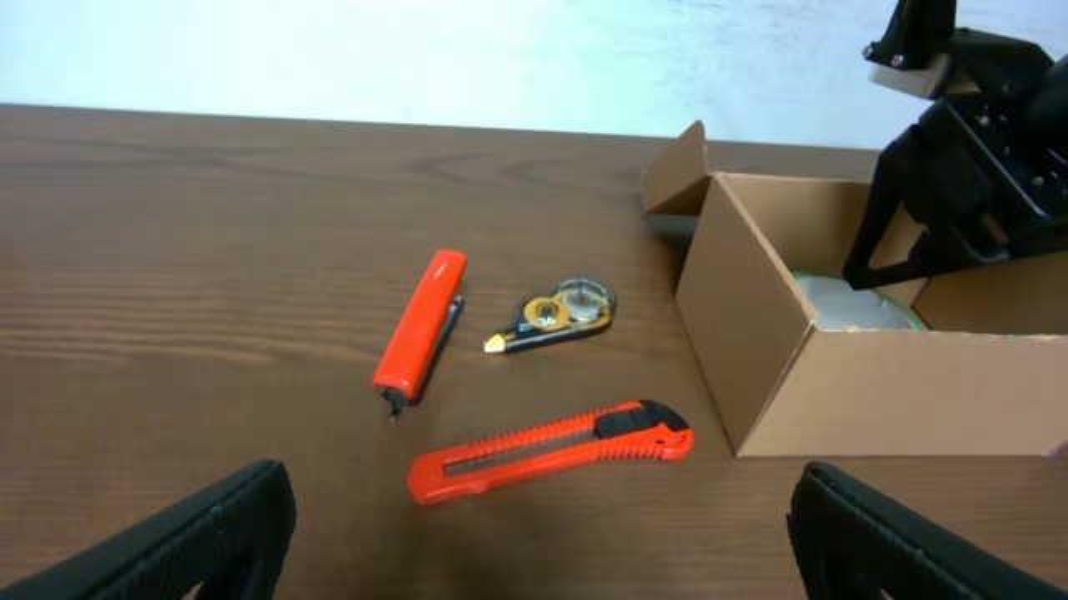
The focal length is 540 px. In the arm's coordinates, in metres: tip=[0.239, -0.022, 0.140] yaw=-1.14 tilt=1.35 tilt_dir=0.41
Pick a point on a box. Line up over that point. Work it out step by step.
Box: at (947, 390)
Going straight down, the gripper lands: below the picture
Gap right in the picture ~ 0.203 m
Gap up in the picture ~ 0.120 m
Picture right, in the arm's axes = (cos(yaw), sin(yaw)) = (cos(-1.14), sin(-1.14)) = (0.418, -0.909)
Picture up, in the arm's axes = (-sin(yaw), cos(yaw)) = (0.909, 0.418)
Move = gap right * picture right + gap up * picture up = 0.203 * (0.418, -0.909) + 0.120 * (0.909, 0.418) = (0.194, -0.134) m
Goal = tip + move = (0.239, -0.022) + (0.194, -0.134) = (0.433, -0.156) m
Length of the move = sqrt(0.194**2 + (-0.134)**2) = 0.236 m
Lined up before moving (within 0.02 m)? 0.236 >= 0.02, so no
